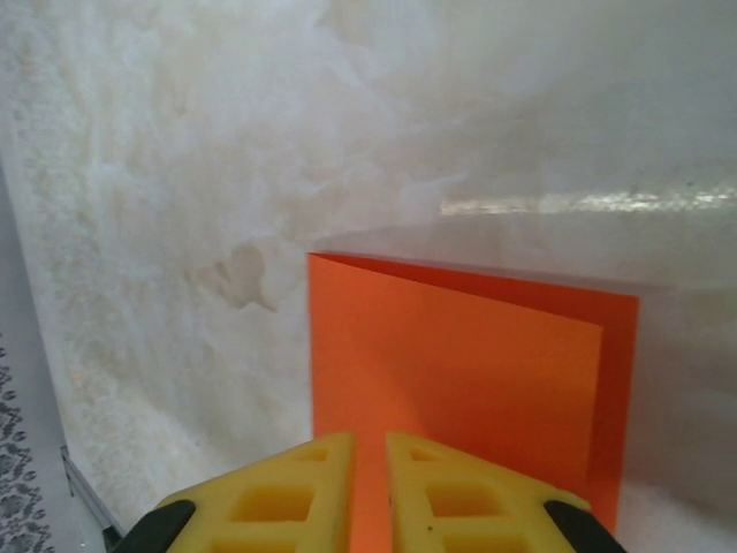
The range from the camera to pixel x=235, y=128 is 16.6 cm.
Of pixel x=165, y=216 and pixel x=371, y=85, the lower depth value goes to pixel x=371, y=85.
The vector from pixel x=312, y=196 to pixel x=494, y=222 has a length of 6.4 cm.
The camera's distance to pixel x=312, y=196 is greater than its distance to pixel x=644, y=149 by 6.4 cm.
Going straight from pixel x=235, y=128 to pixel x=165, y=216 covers 8.2 cm.
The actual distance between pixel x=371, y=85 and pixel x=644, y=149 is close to 6.8 cm.
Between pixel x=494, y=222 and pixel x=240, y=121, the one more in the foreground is pixel x=494, y=222.
